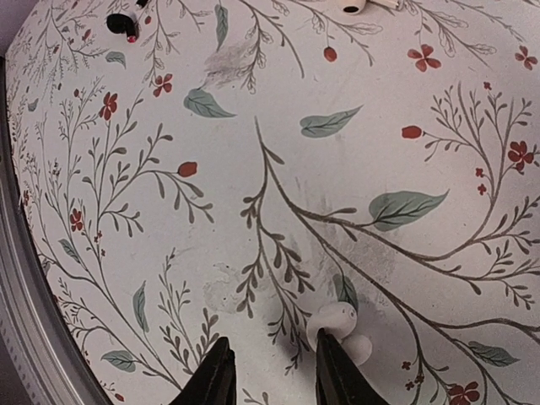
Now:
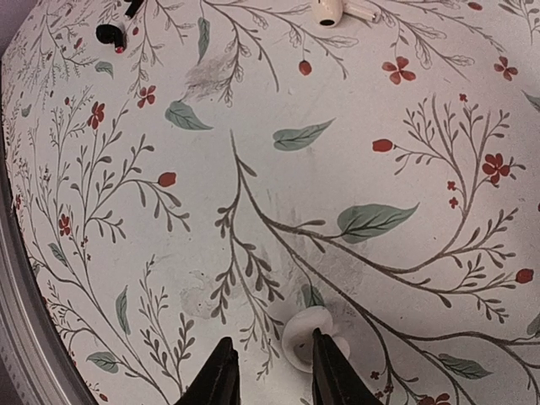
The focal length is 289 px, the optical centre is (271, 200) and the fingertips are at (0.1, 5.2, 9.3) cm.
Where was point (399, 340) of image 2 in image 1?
[430, 328]
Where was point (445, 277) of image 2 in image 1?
[475, 264]
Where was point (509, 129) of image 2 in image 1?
[531, 117]
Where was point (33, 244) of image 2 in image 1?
[42, 240]
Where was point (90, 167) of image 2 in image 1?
[103, 159]
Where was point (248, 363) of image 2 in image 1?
[276, 357]
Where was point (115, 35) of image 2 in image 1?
[126, 25]
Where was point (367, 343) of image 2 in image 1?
[399, 333]
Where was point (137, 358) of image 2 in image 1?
[156, 356]
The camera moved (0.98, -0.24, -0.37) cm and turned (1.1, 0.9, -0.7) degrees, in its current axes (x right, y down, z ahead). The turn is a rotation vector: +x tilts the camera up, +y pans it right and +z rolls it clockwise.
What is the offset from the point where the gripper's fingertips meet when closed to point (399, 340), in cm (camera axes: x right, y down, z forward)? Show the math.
Match in image 1: (430, 328)
Lens distortion: too large to triangulate
Depth: about 9.7 cm
Right of the camera: about 5.0 cm
Down from the camera: about 5.5 cm
From the fingertips = (right, down, depth) - fingertips = (5.0, 5.5, 9.7) - (0.1, 5.2, 9.3) = (4.9, 0.3, 0.4) cm
Is that point where the fingertips would close? maybe
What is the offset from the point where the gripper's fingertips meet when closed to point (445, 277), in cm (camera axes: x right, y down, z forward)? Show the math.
Match in image 1: (475, 264)
Lens distortion: too large to triangulate
Depth: about 9.4 cm
Right of the camera: about 6.7 cm
Down from the camera: about 2.9 cm
From the fingertips = (right, down, depth) - fingertips = (6.7, 2.9, 9.4) - (0.1, 5.2, 9.3) = (6.6, -2.3, 0.1) cm
Is that point where the fingertips would close? no
